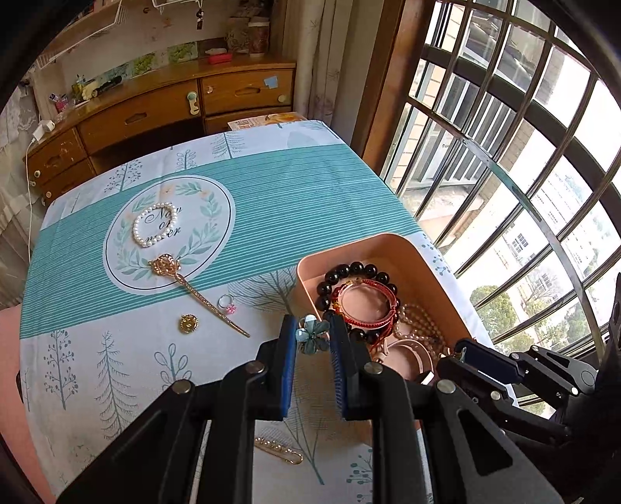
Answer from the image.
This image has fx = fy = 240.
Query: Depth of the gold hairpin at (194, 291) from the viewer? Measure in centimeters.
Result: 22.4 centimeters
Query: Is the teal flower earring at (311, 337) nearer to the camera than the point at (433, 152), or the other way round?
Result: The teal flower earring at (311, 337)
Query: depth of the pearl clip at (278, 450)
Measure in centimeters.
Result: 15.7 centimeters
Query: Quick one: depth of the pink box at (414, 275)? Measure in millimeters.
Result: 243 millimeters
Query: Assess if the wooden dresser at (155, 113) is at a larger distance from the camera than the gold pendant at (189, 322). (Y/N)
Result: Y
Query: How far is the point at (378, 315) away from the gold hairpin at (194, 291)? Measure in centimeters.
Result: 19.1 centimeters
